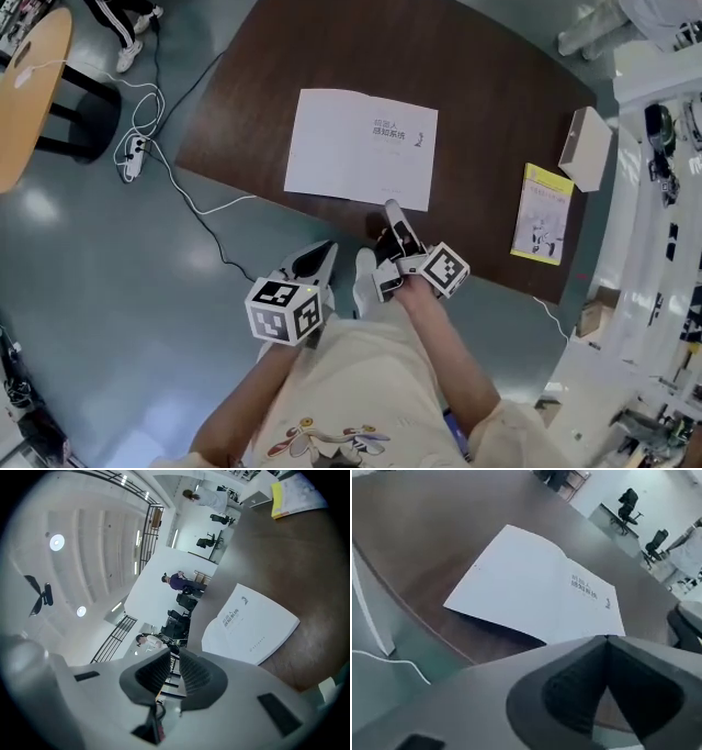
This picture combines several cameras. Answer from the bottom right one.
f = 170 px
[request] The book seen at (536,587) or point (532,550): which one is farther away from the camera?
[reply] Point (532,550) is farther.
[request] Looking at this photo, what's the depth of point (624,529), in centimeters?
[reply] 404.4 centimeters from the camera.
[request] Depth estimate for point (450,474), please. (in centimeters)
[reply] I'd say 39.6 centimeters.
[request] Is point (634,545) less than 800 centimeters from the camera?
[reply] yep
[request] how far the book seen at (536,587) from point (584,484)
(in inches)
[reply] They're about 100.6 inches apart.
